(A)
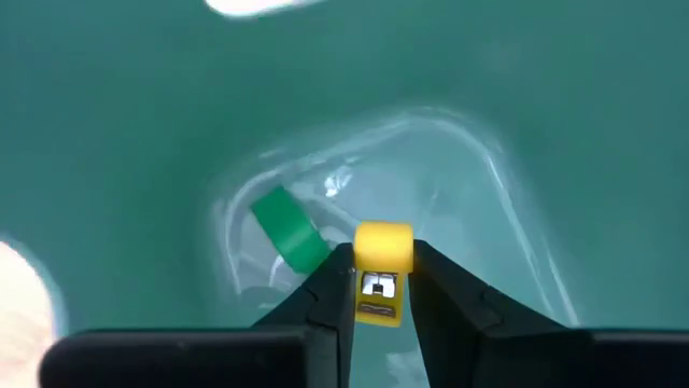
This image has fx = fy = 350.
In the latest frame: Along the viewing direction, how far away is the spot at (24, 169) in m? 0.086 m
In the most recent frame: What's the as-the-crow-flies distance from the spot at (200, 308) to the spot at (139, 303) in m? 0.033 m
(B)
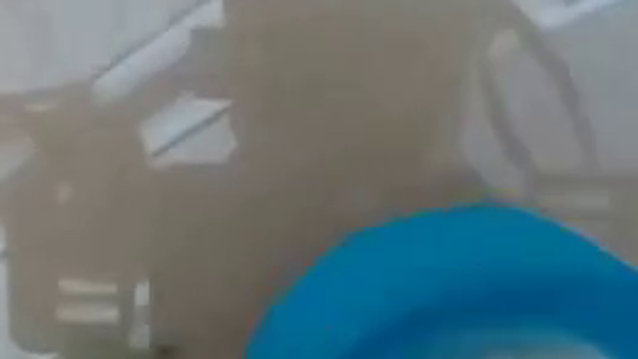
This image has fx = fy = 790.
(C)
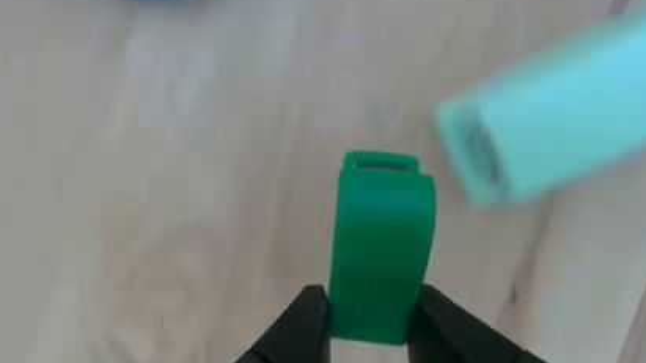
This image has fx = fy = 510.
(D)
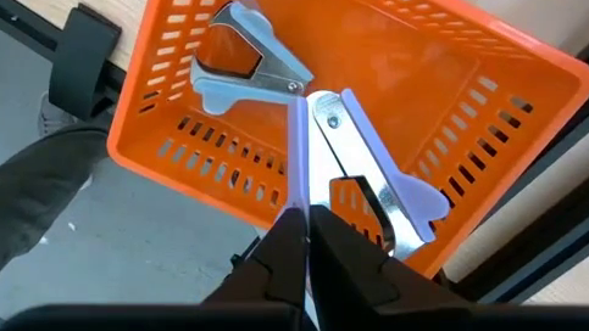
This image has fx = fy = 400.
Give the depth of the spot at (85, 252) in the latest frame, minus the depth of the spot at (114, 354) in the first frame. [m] 1.183 m
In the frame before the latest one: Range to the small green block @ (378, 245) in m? 0.092 m
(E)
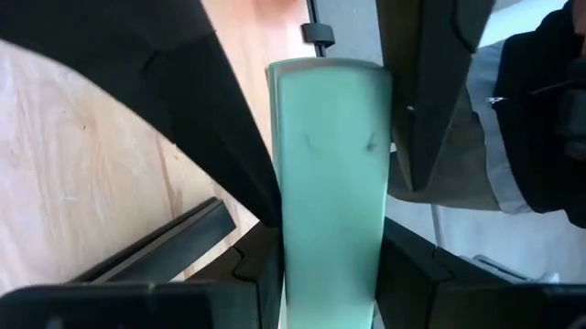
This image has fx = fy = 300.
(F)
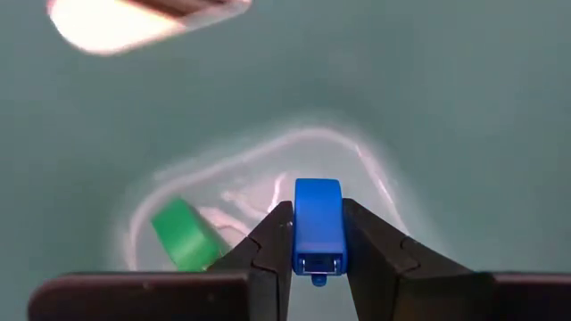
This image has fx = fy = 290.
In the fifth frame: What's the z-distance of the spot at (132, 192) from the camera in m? 0.274 m
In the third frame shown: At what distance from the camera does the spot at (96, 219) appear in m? 0.156 m
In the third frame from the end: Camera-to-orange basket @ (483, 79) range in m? 0.188 m
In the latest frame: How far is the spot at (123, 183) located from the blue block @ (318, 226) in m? 0.126 m
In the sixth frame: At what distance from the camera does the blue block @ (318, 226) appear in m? 0.092 m
